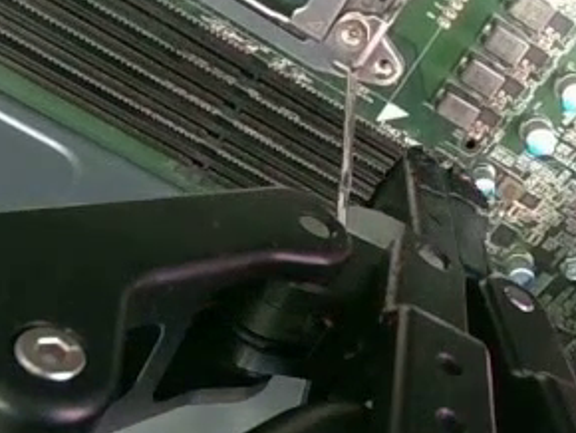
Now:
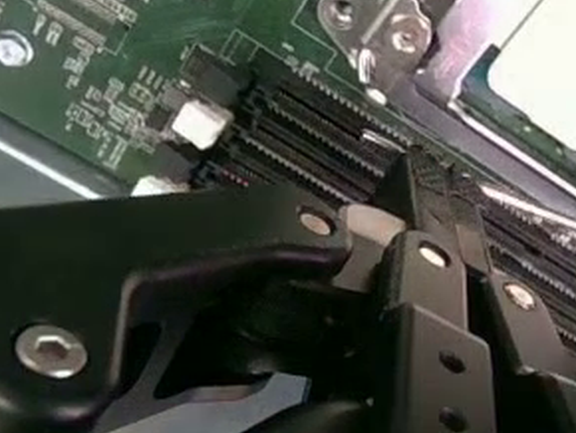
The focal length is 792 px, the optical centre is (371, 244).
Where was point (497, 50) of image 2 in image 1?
out of view
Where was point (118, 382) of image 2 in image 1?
on the gripper
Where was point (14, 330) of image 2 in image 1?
on the gripper
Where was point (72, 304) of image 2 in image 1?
on the gripper
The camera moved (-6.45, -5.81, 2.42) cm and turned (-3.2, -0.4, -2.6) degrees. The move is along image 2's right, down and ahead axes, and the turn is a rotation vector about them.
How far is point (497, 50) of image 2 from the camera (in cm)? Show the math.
Match in image 1: out of view, so can't triangulate
Estimated depth ≈ 15.0 cm
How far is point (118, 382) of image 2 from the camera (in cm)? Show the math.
Match in image 1: it moves with the camera, so can't triangulate
Estimated depth ≈ 7.3 cm
